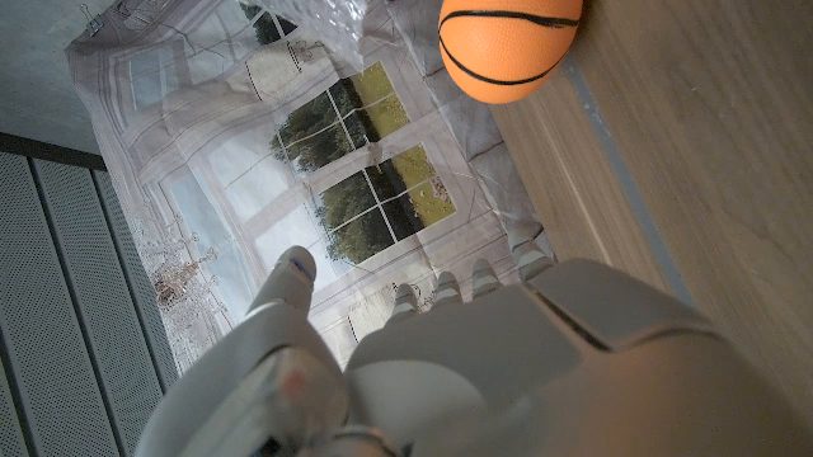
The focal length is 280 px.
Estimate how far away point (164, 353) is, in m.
1.251
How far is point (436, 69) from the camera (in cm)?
56.6
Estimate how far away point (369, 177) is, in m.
0.534
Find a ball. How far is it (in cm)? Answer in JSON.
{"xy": [510, 47], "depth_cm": 21.4}
